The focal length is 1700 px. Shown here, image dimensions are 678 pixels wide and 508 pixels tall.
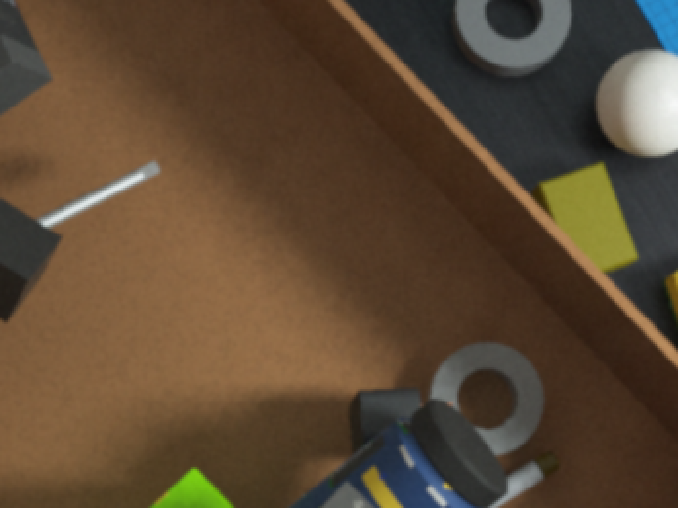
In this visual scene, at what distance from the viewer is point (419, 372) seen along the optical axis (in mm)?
902

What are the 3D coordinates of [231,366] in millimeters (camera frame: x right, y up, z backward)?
(-57, -59, -897)

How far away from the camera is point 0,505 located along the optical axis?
0.881 metres

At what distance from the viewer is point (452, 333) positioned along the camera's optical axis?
0.906 meters

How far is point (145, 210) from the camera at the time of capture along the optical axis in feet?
2.979

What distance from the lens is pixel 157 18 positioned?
0.924 metres

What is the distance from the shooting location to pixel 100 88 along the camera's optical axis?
917 mm

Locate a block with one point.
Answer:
[2,260]

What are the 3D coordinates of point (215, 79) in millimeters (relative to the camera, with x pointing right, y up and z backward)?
(-66, 94, -921)

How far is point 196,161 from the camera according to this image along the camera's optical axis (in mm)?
913

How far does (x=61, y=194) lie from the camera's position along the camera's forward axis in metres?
0.907
